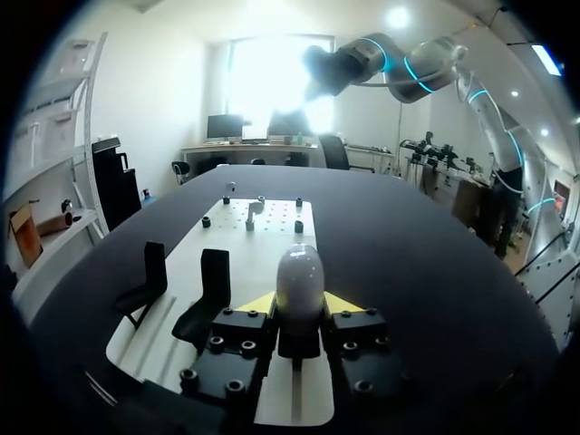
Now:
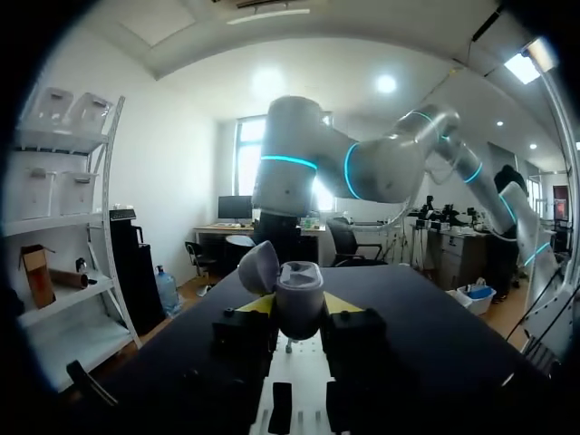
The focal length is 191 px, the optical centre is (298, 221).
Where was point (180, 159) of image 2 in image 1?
[168, 83]
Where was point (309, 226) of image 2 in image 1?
[300, 143]
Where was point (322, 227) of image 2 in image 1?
[314, 145]
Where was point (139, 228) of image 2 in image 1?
[123, 155]
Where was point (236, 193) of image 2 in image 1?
[226, 112]
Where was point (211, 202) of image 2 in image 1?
[200, 122]
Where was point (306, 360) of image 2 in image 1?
[271, 239]
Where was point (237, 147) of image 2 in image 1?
[229, 67]
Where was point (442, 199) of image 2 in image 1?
[442, 139]
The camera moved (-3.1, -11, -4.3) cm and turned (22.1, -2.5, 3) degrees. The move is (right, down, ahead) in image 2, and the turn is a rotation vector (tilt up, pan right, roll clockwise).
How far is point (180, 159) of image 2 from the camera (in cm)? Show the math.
Same point in image 1: (168, 83)
Lens distortion: too large to triangulate
Estimated depth ≈ 193.7 cm
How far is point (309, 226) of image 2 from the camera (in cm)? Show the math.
Same point in image 1: (300, 143)
Lens distortion: small
With the camera's turn undone = (300, 143) rotated by (-22.1, 2.5, -3) degrees = (306, 220)
Shift in y = 220 - 226 = -6 px, too small to triangulate
Estimated depth ≈ 228.2 cm
